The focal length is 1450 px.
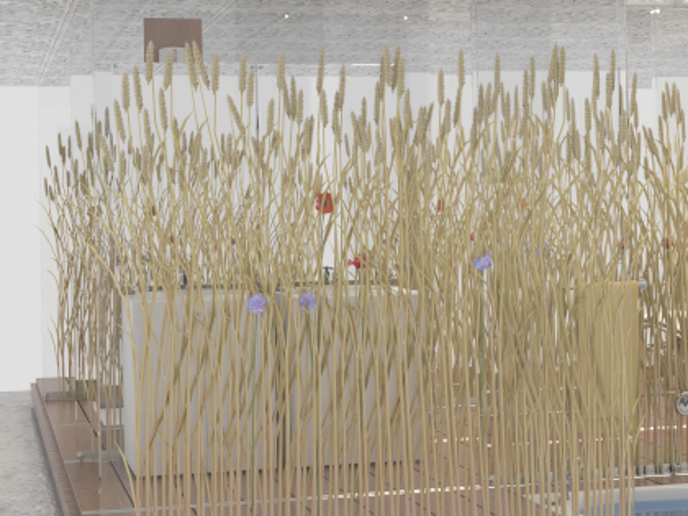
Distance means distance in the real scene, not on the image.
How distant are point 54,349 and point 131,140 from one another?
5.12 meters

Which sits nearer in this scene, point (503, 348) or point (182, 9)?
point (182, 9)

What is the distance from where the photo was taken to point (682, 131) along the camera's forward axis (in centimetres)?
636

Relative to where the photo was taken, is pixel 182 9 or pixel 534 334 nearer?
pixel 182 9

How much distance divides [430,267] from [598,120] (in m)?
0.78

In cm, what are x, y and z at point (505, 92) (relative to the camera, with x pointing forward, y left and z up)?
(483, -54, 55)

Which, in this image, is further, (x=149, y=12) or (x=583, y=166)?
(x=583, y=166)

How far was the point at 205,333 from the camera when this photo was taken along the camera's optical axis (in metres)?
4.61

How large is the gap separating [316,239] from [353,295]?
22 centimetres

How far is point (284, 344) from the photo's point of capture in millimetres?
4672

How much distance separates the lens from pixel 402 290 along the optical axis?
476 centimetres

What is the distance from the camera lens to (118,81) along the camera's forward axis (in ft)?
14.8

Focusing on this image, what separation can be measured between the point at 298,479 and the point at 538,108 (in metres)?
1.46

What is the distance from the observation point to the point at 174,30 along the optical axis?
456cm

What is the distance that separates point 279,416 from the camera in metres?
4.67

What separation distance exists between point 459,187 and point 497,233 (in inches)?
7.9

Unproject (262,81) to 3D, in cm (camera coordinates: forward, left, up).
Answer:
(463, 26, 57)

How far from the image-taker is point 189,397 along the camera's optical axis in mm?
4601

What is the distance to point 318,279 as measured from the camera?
4694mm

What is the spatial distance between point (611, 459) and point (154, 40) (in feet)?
6.81

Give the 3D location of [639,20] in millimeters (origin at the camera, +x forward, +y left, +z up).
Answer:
(6295, -1287, 1035)
